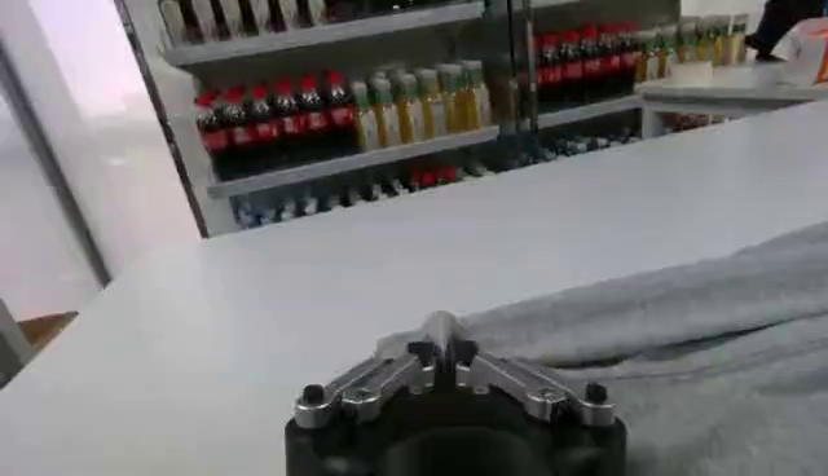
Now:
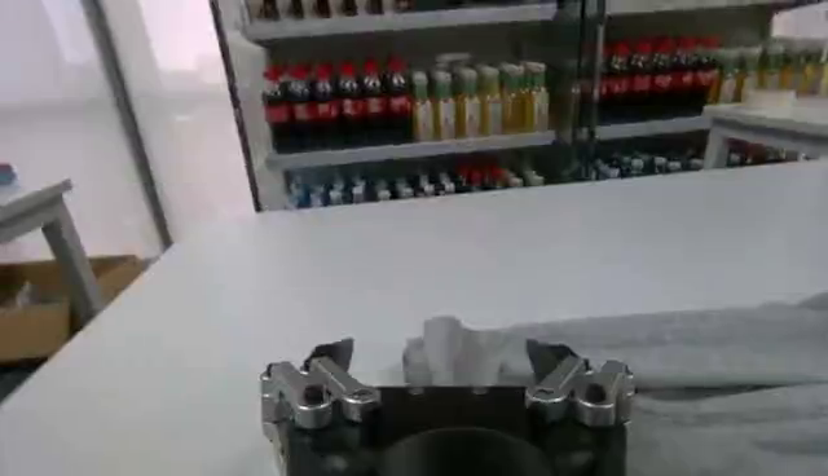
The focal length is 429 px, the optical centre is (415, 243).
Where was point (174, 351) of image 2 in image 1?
[114, 401]
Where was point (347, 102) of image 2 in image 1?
[287, 120]
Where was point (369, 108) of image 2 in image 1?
[311, 123]
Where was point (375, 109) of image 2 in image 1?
[317, 123]
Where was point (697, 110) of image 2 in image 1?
[628, 90]
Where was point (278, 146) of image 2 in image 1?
[221, 174]
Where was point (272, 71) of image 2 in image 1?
[204, 97]
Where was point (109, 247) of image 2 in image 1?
[43, 307]
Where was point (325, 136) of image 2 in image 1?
[269, 157]
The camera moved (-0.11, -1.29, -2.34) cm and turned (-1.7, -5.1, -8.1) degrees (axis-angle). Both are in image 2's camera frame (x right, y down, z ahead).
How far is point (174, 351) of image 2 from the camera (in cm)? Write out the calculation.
Match in image 1: (114, 401)
Lens distortion: small
Corrected for the turn = (114, 401) rotated by (1.7, 5.1, 8.1) degrees = (153, 340)
Disparity in x = 153 - 174 = -21 px
Pixels from centre = 153 - 415 = -262 px
Depth = (focal length * move right - pixels from centre * move ahead) / disparity = (429 * (-0.11) - (-262) * (-2.34)) / (-21) = (-47.19 - 613.08) / (-21) = -660.27 / (-21) = 31.4 cm
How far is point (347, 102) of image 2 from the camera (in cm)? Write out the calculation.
Match in image 1: (287, 120)
Lens distortion: small
Corrected for the turn = (287, 120) rotated by (1.7, 5.1, 8.1) degrees = (346, 95)
Disparity in y = 95 - 102 = -7 px, too small to triangulate
Depth by eye ≈ 125.1 cm
